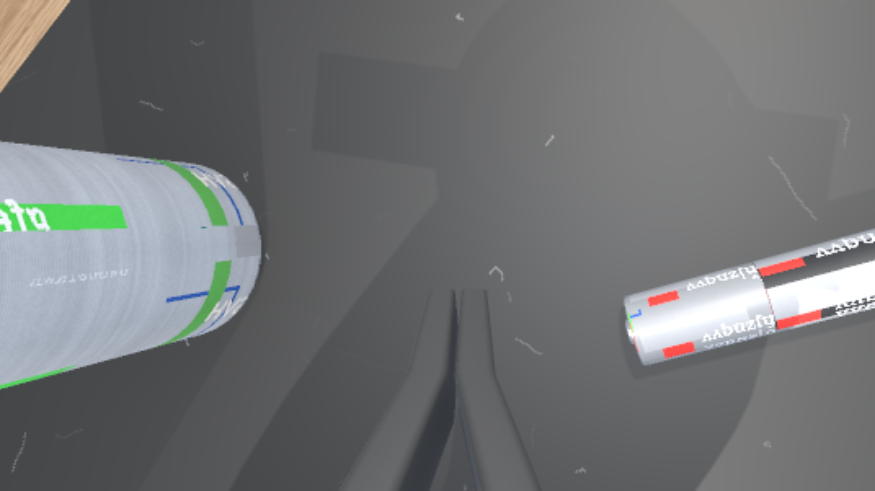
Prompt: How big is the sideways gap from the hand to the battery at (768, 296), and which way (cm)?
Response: 7.0 centimetres right

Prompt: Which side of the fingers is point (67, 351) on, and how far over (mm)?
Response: 84 millimetres left

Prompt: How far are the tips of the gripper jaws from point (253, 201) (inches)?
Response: 4.3 inches

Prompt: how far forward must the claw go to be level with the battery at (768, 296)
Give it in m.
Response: 0.024 metres

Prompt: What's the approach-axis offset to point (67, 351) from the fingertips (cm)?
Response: 0.6 centimetres

